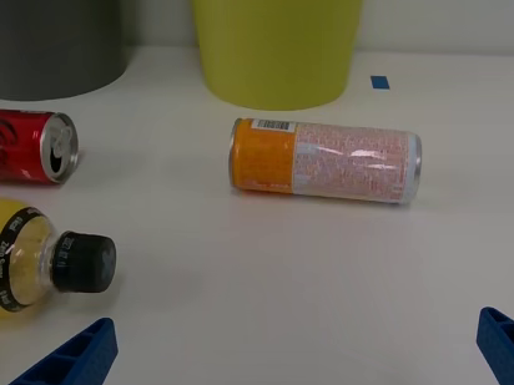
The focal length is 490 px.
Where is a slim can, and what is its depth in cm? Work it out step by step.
Position in the image: (323, 158)
Edge pixels: (230, 153), (420, 169)
Size in pixels = √((420 - 230)² + (169 - 153)²) = 191 px
Actual size ≈ 13.1 cm
Distance = focal length × actual size / size in pixels = 490 × 13.1 / 191 = 33.6 cm
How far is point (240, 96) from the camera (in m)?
0.485
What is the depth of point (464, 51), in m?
0.643
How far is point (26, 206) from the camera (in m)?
0.261
